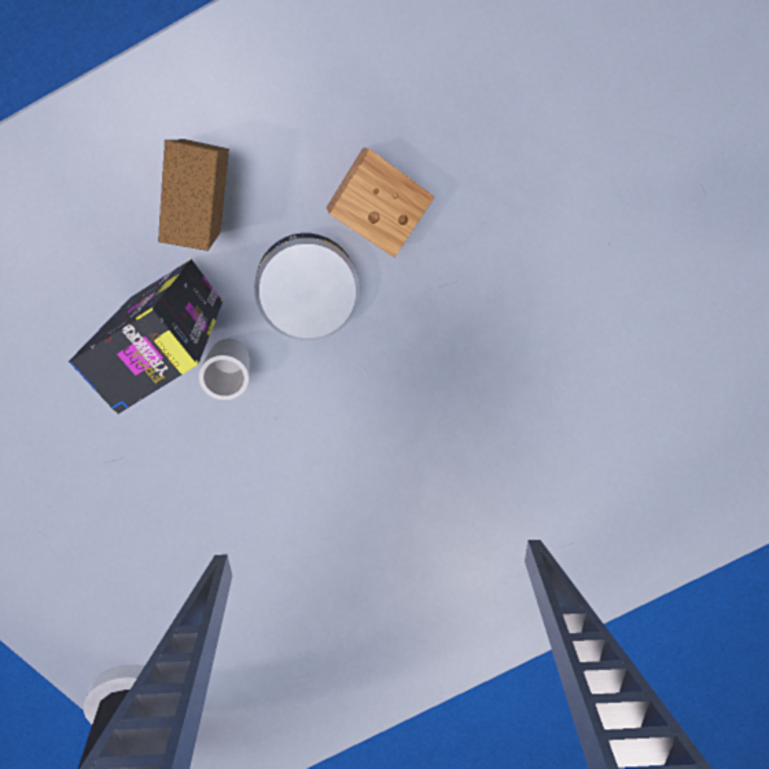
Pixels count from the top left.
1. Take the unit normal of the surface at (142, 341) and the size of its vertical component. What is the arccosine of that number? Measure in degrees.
0
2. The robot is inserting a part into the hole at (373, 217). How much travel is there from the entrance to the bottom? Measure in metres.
0.01
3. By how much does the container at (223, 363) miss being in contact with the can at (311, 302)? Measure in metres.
0.03
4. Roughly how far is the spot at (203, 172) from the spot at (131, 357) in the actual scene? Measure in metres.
0.13
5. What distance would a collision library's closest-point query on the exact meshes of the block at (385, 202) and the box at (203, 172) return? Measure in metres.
0.08
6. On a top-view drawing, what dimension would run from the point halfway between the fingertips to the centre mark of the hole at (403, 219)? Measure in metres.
0.08
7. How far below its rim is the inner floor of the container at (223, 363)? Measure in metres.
0.05
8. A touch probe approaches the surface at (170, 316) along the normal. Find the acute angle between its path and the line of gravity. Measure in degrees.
90
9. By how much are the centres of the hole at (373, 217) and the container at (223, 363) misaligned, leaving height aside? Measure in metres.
0.17
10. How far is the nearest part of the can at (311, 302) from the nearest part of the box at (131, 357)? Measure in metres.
0.03
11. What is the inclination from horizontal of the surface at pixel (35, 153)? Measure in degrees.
0
